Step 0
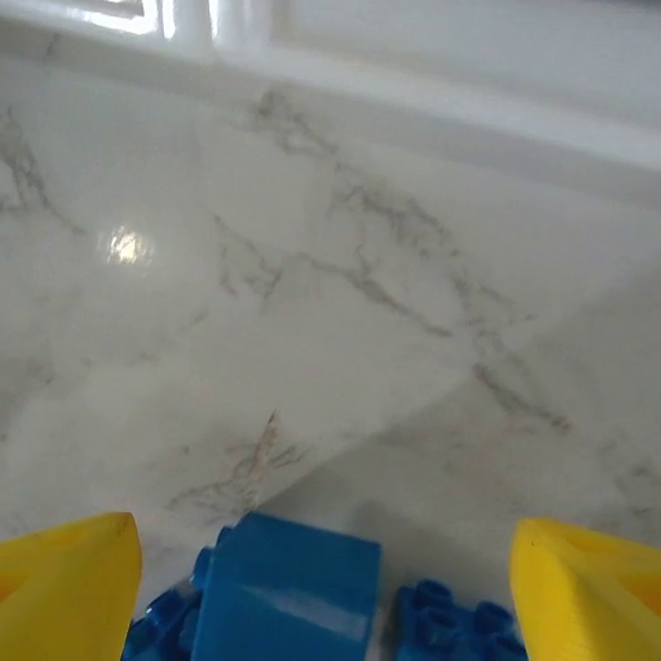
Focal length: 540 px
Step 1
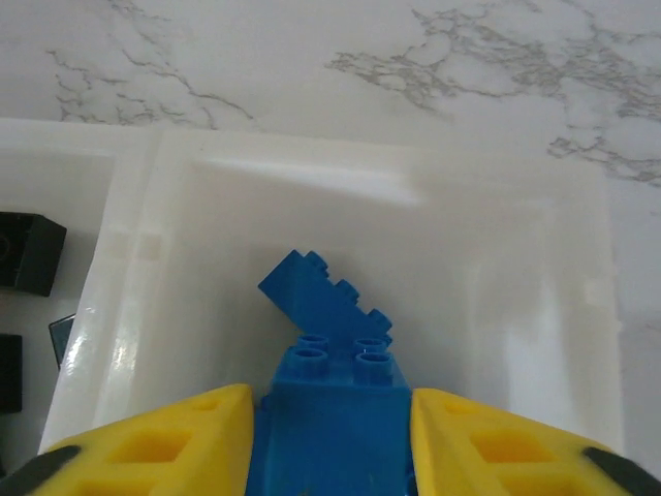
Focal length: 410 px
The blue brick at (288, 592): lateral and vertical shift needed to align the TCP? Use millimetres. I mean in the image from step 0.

I'd say 8 millimeters left and 31 millimeters down.

